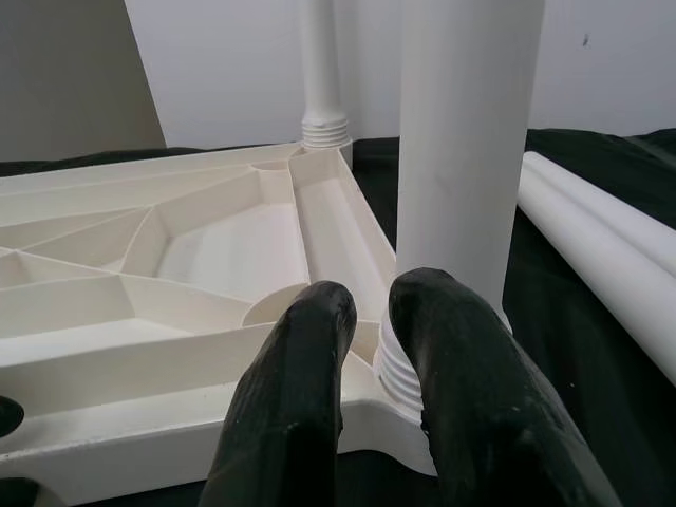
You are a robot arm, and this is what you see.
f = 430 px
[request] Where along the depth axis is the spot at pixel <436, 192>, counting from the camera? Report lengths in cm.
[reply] Approximately 12.6 cm.
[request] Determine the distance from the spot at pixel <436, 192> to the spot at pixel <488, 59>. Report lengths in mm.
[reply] Approximately 38 mm.
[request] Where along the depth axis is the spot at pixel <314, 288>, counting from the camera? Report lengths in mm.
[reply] Approximately 91 mm.
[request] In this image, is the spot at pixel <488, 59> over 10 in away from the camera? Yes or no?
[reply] No.
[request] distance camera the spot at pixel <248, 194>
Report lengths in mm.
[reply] Approximately 393 mm.
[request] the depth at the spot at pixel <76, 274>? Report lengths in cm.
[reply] Approximately 27.0 cm.
